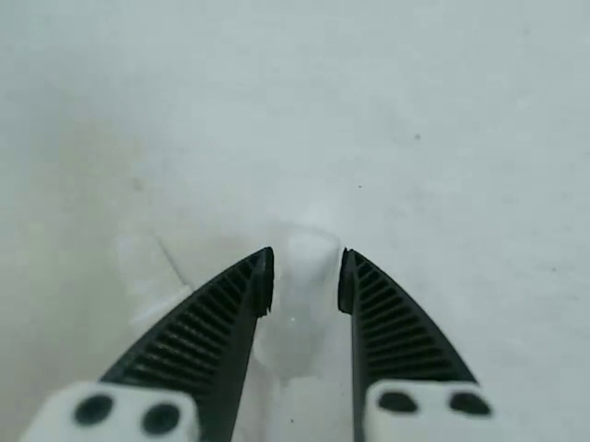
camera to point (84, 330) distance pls ~5.9 in
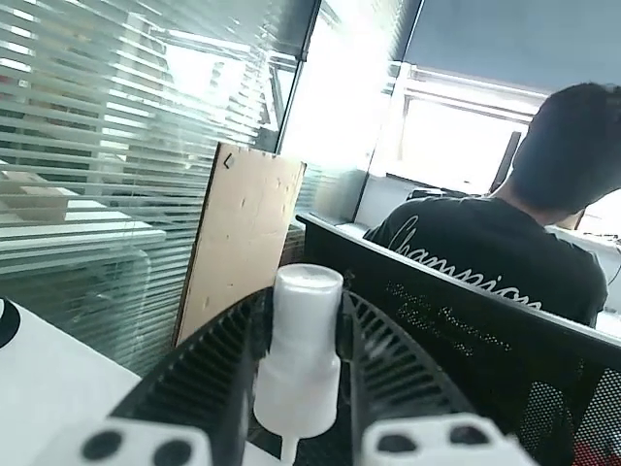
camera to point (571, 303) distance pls ~24.2 in
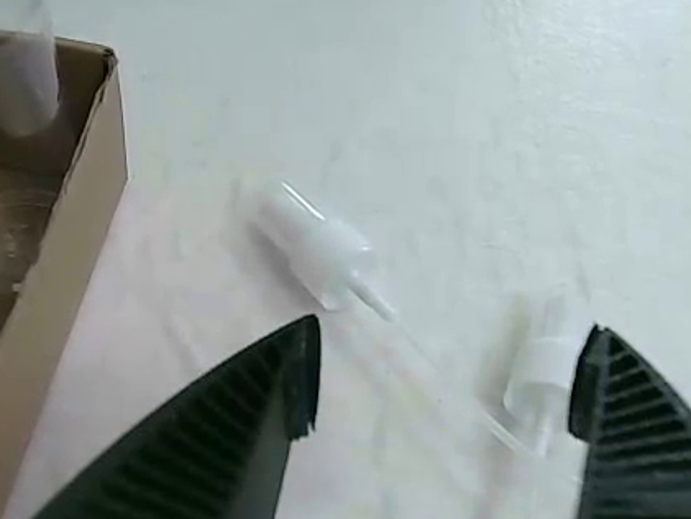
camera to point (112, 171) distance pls ~8.6 in
